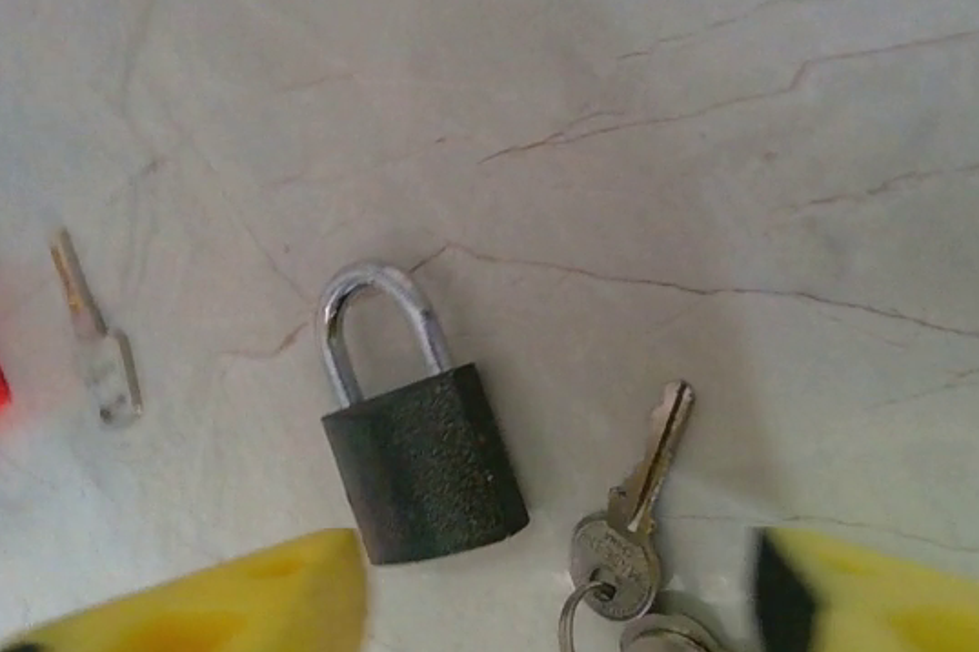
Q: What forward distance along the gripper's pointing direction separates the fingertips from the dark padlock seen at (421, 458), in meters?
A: 0.023 meters
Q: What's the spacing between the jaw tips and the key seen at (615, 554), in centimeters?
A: 2.1 centimeters
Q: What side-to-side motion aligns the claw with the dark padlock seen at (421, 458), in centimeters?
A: 2.2 centimeters to the left
